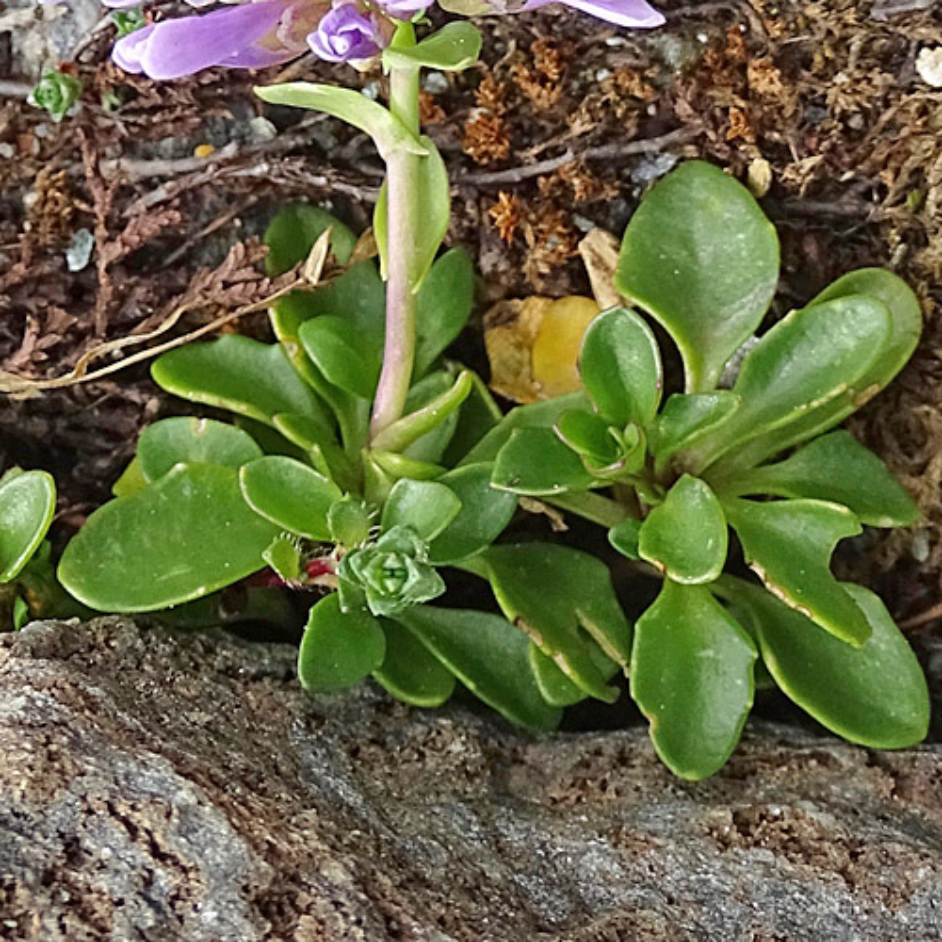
The Euclidean distance from the dead tan leaf near <535, 345> to the green flower stem near <400, 253> measures 0.02 m.
To grasp the green rounded leaf near <701, 266>, the gripper must open about 0.01 m.
Tip to tip, the green plant near <726, 479> measures about 0.04 m.
